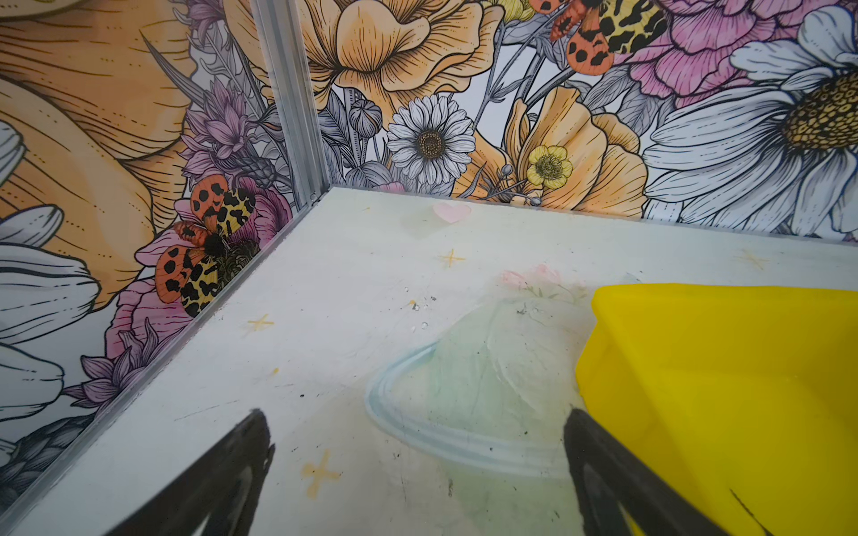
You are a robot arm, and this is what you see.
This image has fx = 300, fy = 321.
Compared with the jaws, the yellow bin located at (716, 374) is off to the right.
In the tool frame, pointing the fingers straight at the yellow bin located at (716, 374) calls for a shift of 22.9 cm to the right and 8.9 cm down.
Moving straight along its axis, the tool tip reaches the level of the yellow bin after 10.4 cm.
